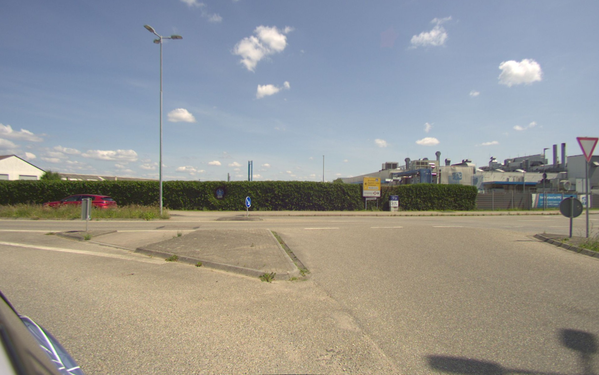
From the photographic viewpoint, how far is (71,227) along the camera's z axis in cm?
1407

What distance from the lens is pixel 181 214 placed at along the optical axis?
24.6 metres

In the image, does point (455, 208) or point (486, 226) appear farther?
point (455, 208)

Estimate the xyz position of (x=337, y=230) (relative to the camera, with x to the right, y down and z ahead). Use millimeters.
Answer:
(1788, 1821, 13136)

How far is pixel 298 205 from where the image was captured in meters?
26.9

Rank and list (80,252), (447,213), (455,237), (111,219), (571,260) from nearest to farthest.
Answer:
(571,260), (80,252), (455,237), (111,219), (447,213)

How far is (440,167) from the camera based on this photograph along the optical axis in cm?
6180

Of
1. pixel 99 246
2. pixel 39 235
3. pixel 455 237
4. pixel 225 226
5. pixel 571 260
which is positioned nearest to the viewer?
pixel 571 260

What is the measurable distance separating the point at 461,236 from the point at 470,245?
237 cm

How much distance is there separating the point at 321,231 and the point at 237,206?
14.5 m

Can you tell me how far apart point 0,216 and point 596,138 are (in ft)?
83.8

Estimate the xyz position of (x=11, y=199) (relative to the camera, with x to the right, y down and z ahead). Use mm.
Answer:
(-23497, 1044, 25778)

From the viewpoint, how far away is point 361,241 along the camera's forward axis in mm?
10043

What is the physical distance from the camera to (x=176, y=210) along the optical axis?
25869mm

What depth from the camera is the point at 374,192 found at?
28.2 m

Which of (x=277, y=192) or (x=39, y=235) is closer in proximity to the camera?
(x=39, y=235)

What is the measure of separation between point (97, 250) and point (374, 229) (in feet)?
33.5

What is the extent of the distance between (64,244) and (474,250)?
12.0 meters

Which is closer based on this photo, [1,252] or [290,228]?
[1,252]

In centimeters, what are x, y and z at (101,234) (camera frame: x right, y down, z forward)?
(-694, 166, 1119)

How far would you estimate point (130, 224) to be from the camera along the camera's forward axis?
1568cm

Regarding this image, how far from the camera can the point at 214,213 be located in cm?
2604

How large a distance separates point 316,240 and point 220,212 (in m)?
17.1
